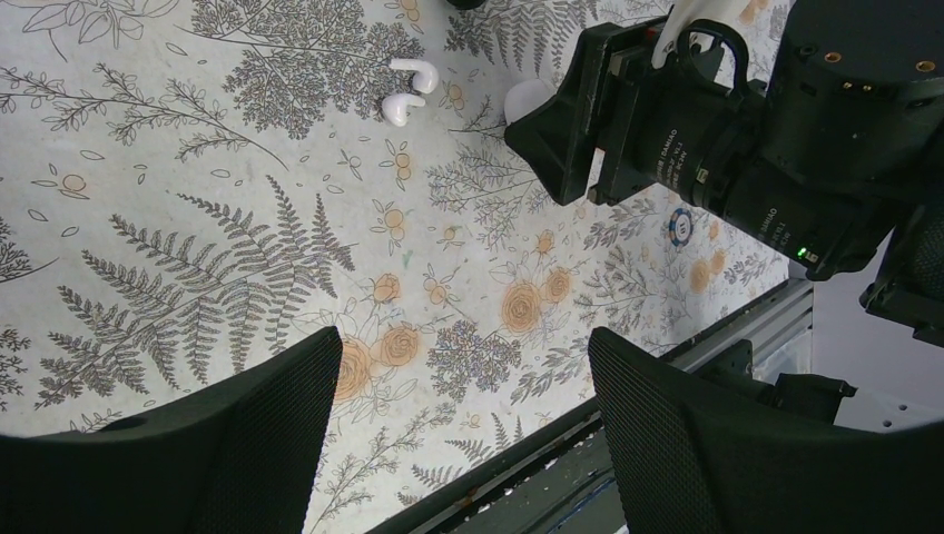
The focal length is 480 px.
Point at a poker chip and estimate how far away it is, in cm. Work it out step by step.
Pixel: (679, 223)
Endpoints: (680, 208), (680, 246)
Apparent size = 246 − 208 = 38 px
Physical size ≈ 3.9 cm
Distance = focal length × physical size ÷ apparent size = 480 × 3.9 ÷ 38 = 49.3 cm
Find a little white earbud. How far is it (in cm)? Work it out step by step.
Pixel: (428, 75)
Endpoints: (403, 59), (435, 87)
Apparent size = √((435 − 403)² + (87 − 59)²) = 43 px
Physical size ≈ 2.5 cm
Distance = focal length × physical size ÷ apparent size = 480 × 2.5 ÷ 43 = 27.9 cm
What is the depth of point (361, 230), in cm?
28.9
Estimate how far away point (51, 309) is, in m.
0.21
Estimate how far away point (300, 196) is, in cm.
26.6
